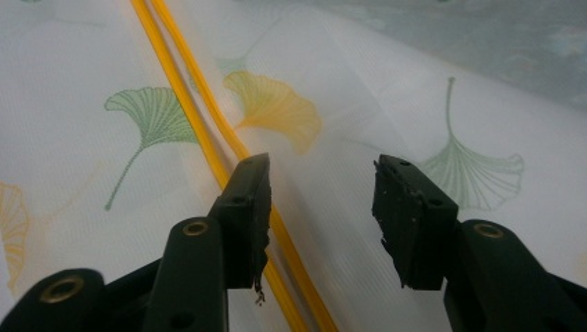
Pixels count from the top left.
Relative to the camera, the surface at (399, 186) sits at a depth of 8.1 centimetres.
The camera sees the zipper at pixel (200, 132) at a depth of 13.9 centimetres.
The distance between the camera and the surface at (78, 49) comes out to 15.8 centimetres.
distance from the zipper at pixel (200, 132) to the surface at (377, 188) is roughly 8.5 centimetres
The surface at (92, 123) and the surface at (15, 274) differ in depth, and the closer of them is the surface at (15, 274).
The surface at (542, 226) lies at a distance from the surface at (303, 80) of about 12.5 centimetres.
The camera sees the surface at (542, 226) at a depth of 12.7 centimetres.
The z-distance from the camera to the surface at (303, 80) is 15.3 centimetres.
